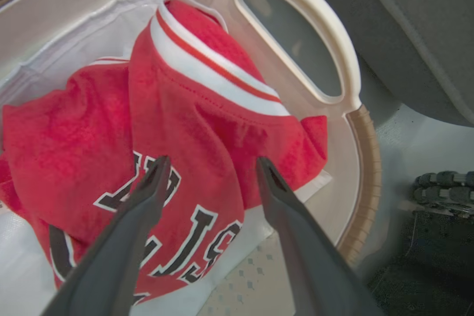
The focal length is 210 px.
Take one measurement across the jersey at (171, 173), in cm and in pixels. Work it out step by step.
Physical size: about 15.0 cm
Opposite edges: (92, 63), (225, 248)
Apparent size = sqrt((225 - 92)^2 + (248 - 63)^2) = 228 px
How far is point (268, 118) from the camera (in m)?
0.110
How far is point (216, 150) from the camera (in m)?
0.107
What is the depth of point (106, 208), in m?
0.141
